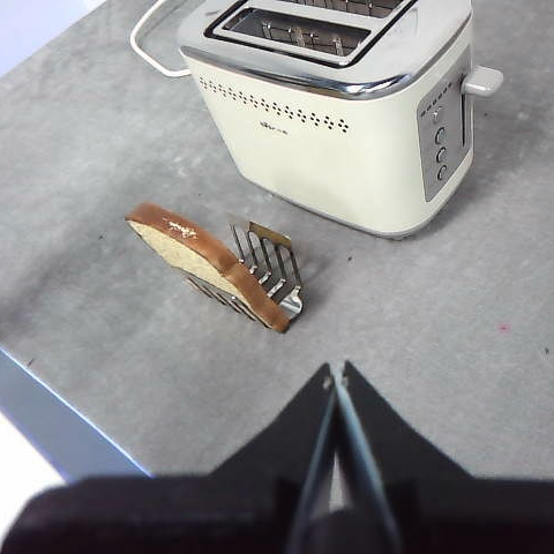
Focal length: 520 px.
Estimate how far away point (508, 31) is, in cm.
65.3
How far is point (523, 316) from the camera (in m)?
0.429
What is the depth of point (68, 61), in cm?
89.0
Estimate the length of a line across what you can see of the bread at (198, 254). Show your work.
Actual size ≈ 13.0 cm
Edges: (131, 212), (275, 302)
Size in pixels = √((275 − 131)² + (302 − 212)²) = 170 px
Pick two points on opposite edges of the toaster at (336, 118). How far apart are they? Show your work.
Actual size ≈ 24.4 cm
Edges: (212, 118), (471, 118)
Size in pixels = 471 − 212 = 259 px
